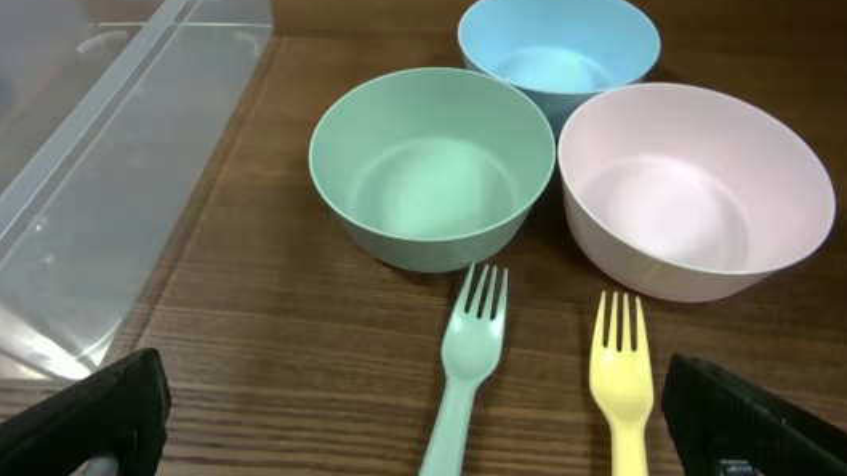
Q: From the camera's view, which side of the blue cup, left or right, is farther from the gripper?
A: right
Q: If the gripper swept sideways toward the blue cup, which of its sides, left or right, would the gripper reach first, as seen from the camera?
A: left
